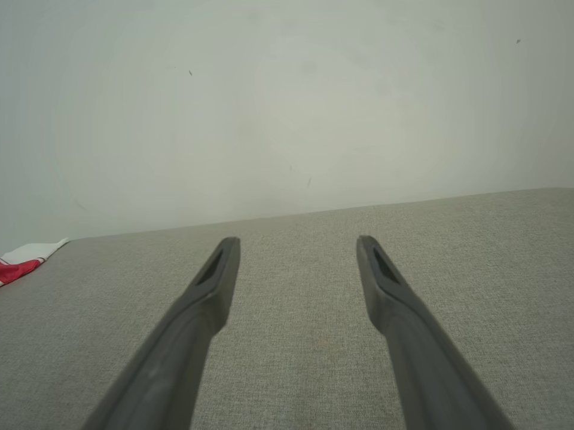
| the surface at (38, 385) to the surface at (262, 114) straight line | 474 millimetres |
| estimated depth of the surface at (188, 370) | 69 millimetres |
| farther object (the surface at (549, 372) | the surface at (255, 294)) | the surface at (255, 294) |
| the surface at (22, 386) camera depth | 261 millimetres |
| closest to lens, the surface at (262, 114) or the surface at (38, 385) | the surface at (38, 385) |
| camera depth of the surface at (342, 258) | 319 millimetres |
